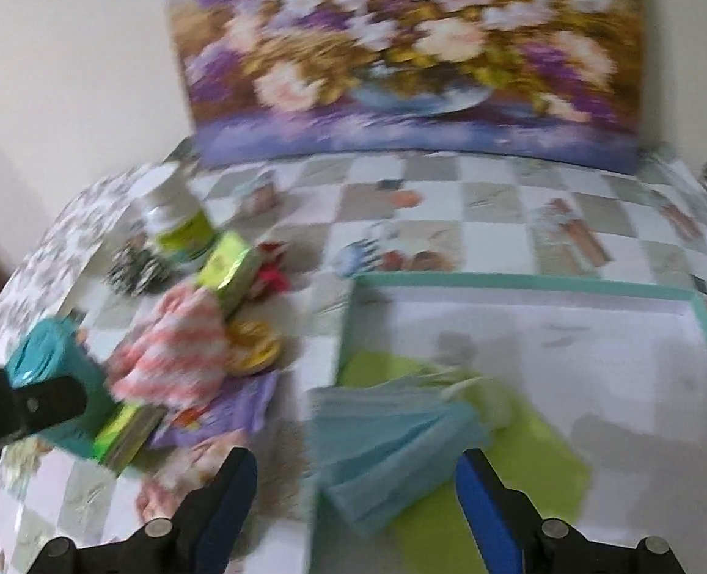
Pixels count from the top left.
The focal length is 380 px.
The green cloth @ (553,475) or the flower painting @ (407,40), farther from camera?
the flower painting
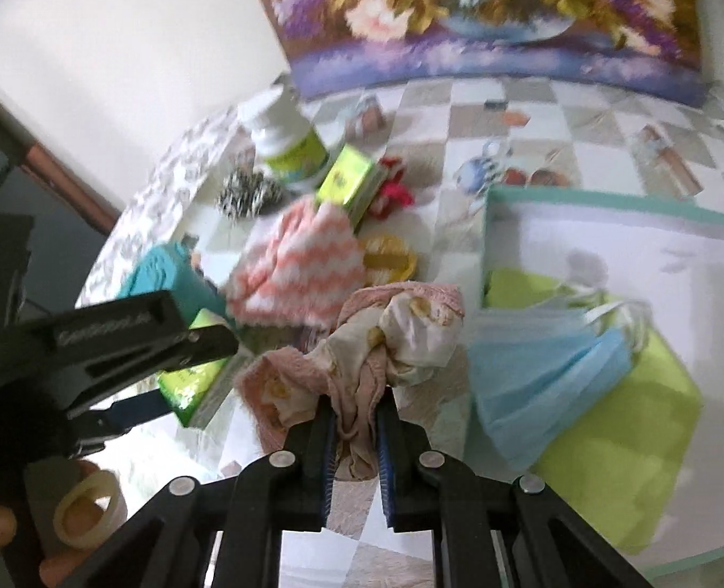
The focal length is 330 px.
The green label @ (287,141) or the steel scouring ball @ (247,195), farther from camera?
the steel scouring ball
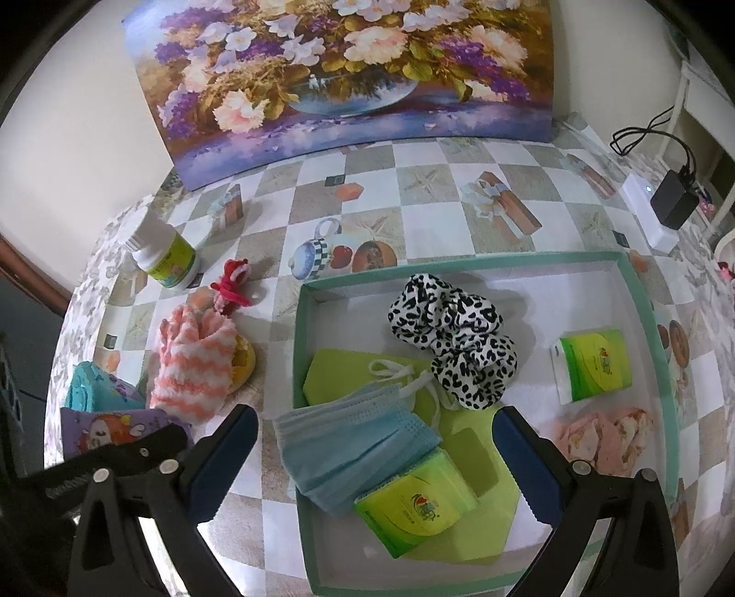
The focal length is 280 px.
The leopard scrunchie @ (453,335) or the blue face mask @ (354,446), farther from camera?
the leopard scrunchie
